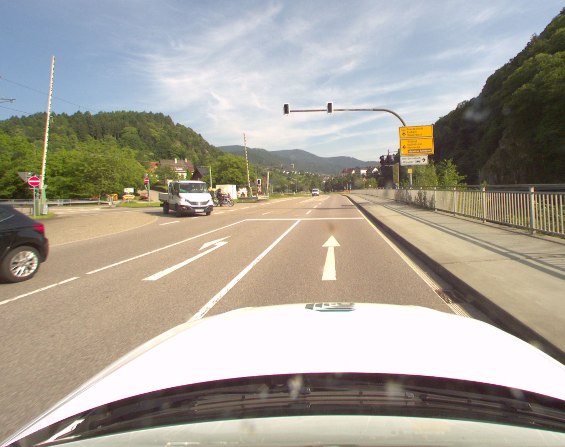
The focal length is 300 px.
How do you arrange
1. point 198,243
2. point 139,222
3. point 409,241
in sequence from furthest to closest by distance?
point 139,222
point 198,243
point 409,241

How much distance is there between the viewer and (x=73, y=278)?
20.5 feet

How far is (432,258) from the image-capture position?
219 inches

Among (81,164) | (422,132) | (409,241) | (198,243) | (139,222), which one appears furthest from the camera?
(81,164)

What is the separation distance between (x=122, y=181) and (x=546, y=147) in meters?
99.4

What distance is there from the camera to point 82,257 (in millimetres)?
8247

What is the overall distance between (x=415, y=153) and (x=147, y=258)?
1693 centimetres

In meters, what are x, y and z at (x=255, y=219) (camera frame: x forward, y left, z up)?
(16.26, 1.29, 0.24)

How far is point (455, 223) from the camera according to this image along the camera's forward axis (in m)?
9.58

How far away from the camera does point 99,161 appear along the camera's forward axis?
57.9m

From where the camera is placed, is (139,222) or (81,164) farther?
(81,164)

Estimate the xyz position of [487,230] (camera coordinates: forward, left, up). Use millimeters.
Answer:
(7692, -5615, -226)

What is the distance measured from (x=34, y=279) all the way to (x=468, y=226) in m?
10.3

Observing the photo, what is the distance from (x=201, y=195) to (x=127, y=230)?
21.1ft

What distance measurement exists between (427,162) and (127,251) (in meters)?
17.3

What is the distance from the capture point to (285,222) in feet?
47.9

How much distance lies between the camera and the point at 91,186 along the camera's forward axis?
61.6 m

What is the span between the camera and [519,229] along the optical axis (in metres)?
7.81

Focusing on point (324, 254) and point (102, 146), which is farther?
point (102, 146)

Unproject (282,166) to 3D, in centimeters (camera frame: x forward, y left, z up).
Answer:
(5607, -30, 1038)

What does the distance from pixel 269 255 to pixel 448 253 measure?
394 centimetres

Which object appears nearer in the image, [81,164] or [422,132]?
[422,132]

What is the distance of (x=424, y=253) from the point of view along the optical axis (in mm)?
5972
